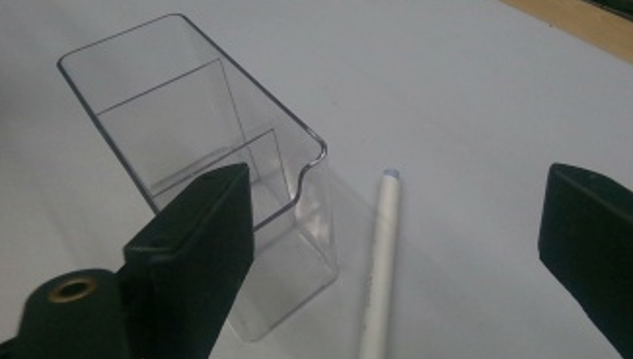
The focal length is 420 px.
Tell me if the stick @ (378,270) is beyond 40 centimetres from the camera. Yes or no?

no

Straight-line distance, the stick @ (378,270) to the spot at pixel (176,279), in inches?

6.6 inches

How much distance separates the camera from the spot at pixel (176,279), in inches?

2.6 inches

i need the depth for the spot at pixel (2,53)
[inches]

15.2 inches

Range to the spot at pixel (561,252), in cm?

8.4 centimetres

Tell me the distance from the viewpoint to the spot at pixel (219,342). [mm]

217 millimetres

